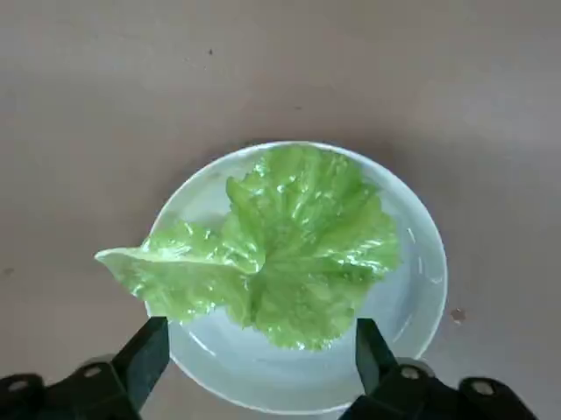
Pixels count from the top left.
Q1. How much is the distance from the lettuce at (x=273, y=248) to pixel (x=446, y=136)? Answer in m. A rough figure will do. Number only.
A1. 0.12

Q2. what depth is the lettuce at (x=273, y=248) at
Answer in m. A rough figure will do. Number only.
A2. 0.20

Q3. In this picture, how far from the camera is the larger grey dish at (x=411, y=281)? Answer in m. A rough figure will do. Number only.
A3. 0.21

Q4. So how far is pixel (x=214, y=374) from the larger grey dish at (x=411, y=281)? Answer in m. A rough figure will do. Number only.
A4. 0.15

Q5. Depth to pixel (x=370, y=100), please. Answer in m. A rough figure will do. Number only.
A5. 0.19

